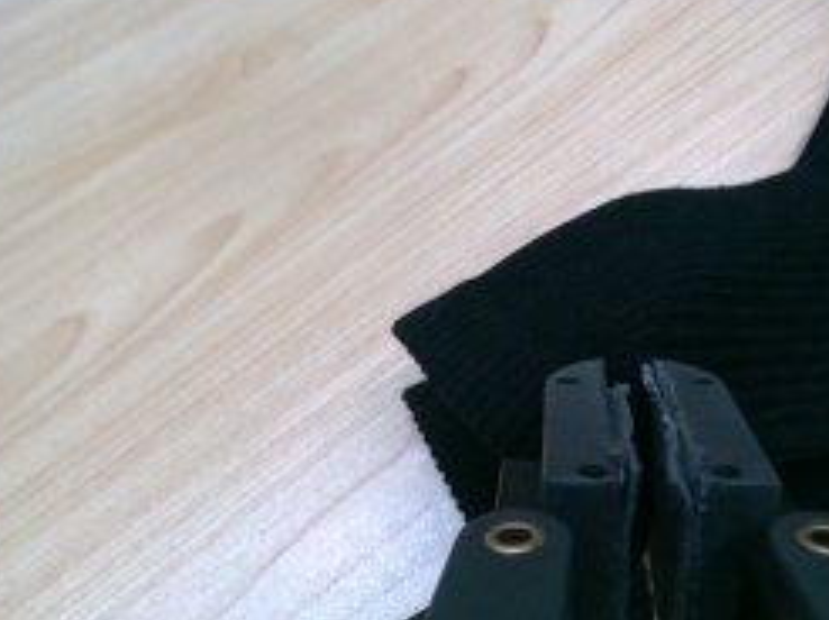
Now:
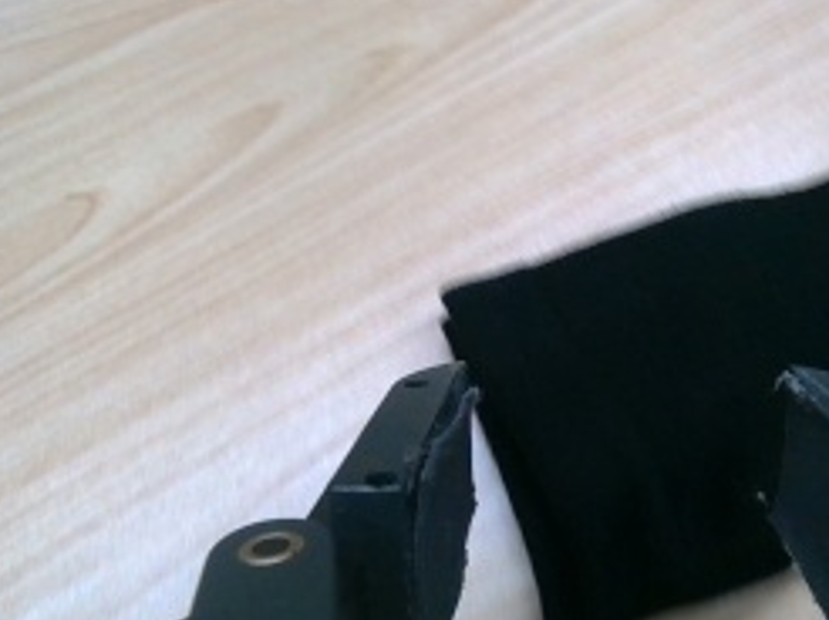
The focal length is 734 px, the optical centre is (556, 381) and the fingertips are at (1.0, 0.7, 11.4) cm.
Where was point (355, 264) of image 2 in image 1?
[322, 350]
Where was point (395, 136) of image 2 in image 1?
[348, 229]
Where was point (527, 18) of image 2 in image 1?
[457, 105]
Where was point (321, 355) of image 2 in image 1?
[299, 437]
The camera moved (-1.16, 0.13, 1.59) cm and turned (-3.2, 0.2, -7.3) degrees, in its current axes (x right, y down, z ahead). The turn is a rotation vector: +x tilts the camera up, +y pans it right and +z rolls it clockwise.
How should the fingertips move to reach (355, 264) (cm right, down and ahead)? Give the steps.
Match in image 1: (322, 350)
Lens distortion: small
With the camera's turn undone = (322, 350) rotated by (3.2, -0.2, 7.3) degrees = (326, 279)
Parallax in x = 326 − 355 = -29 px
Pixels from centre = 326 − 556 = -230 px
Depth = (focal length × move right − pixels from centre × move ahead) ÷ parallax = (734 × (-1.16) − (-230) × 1.59) ÷ (-29) = (-851.44 − (-365.7)) ÷ (-29) = -485.74 ÷ (-29) = 16.7 cm
Right of the camera = (x − centre x) × depth ÷ focal length = (355 − 556) × 16.7 ÷ 734 = -4.6 cm
Down from the camera = (y − centre y) × depth ÷ focal length = (264 − 381) × 16.7 ÷ 734 = -2.7 cm
From the fingertips = (right, down, depth) − fingertips = (-4.6, -2.7, 16.7) − (1.0, 0.7, 11.4) = (-5.6, -3.4, 5.3) cm
Between the fingers? no
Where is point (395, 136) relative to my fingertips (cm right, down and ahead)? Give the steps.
Match in image 1: (348, 229)
Lens distortion: small
With the camera's turn undone = (348, 229) rotated by (3.2, -0.2, 7.3) degrees = (366, 160)
Parallax in x = 366 − 395 = -29 px
Pixels from centre = 366 − 556 = -190 px
Depth = (focal length × move right − pixels from centre × move ahead) ÷ parallax = (734 × (-1.16) − (-190) × 1.59) ÷ (-29) = (-851.44 − (-302.1)) ÷ (-29) = -549.34 ÷ (-29) = 18.9 cm
Right of the camera = (x − centre x) × depth ÷ focal length = (395 − 556) × 18.9 ÷ 734 = -4.1 cm
Down from the camera = (y − centre y) × depth ÷ focal length = (136 − 381) × 18.9 ÷ 734 = -6.3 cm
From the fingertips = (right, down, depth) − fingertips = (-4.1, -6.3, 18.9) − (1.0, 0.7, 11.4) = (-5.1, -7.0, 7.5) cm
Between the fingers? no
